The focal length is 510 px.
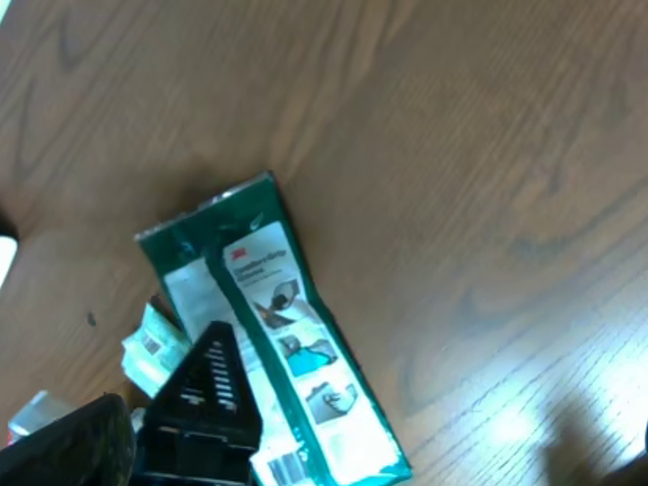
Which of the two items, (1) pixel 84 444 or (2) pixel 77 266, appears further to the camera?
(2) pixel 77 266

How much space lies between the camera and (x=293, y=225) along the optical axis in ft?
1.51

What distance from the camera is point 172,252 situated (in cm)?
50.8

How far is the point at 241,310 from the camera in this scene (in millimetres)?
473

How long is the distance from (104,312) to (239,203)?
0.668 ft

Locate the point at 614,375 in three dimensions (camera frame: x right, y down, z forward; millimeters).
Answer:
(226, 103, 372)

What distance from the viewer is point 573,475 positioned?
15.50 inches

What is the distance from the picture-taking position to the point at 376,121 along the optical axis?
0.42 m

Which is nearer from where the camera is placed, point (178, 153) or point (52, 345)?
point (178, 153)

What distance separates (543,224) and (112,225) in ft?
1.35

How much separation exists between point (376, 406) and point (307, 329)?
0.09m

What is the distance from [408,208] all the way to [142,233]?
0.27 meters

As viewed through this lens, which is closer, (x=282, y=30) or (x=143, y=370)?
(x=282, y=30)

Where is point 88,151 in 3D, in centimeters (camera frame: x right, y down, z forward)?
(-23.2, -9.1, 53.8)

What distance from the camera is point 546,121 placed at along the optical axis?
370mm

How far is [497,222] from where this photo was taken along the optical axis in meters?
0.39

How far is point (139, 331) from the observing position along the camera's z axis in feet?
1.74

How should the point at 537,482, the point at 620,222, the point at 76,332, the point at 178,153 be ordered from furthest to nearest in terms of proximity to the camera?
the point at 76,332
the point at 178,153
the point at 537,482
the point at 620,222

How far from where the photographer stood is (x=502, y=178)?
1.270 feet

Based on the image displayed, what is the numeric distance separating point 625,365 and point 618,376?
0.033ft

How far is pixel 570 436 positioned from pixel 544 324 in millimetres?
95

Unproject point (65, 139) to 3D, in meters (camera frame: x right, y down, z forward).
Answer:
(-0.259, -0.105, 0.547)

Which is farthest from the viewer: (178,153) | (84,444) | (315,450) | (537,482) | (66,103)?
(66,103)
